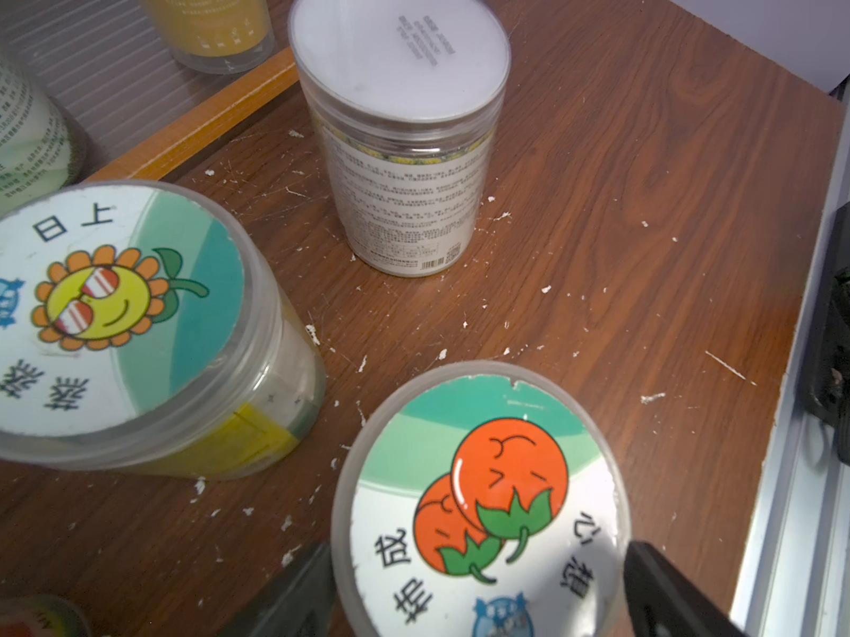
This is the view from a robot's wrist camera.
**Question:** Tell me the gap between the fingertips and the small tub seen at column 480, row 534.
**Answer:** 0.5 cm.

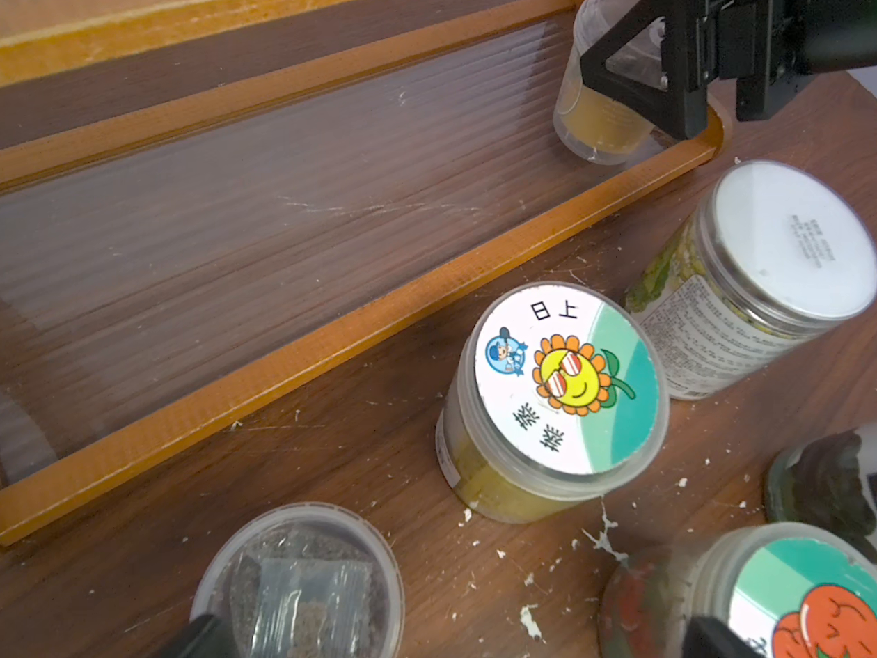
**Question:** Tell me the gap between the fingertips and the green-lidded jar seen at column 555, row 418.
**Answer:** 9.5 cm.

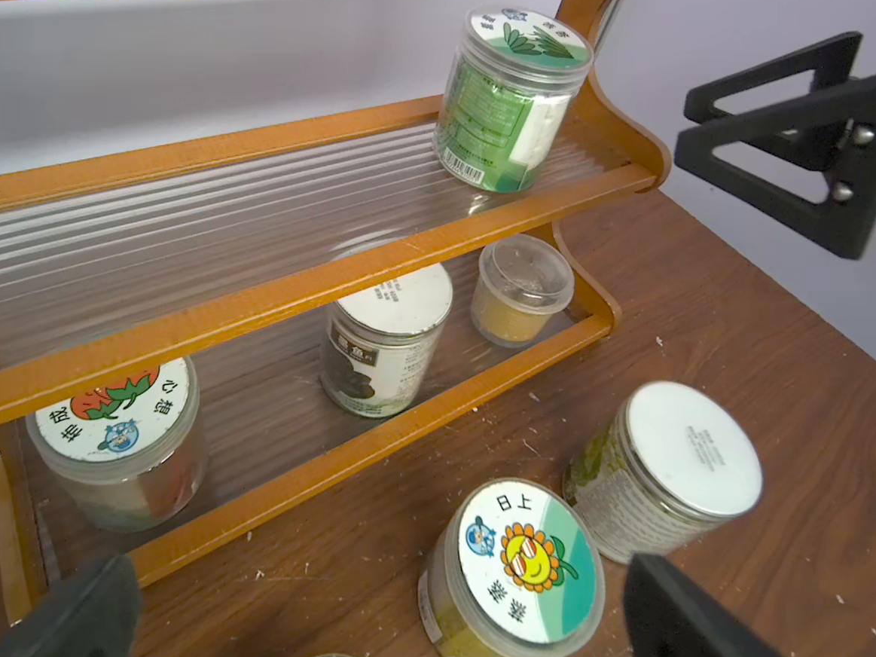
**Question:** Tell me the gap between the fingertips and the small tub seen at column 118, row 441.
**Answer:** 20.7 cm.

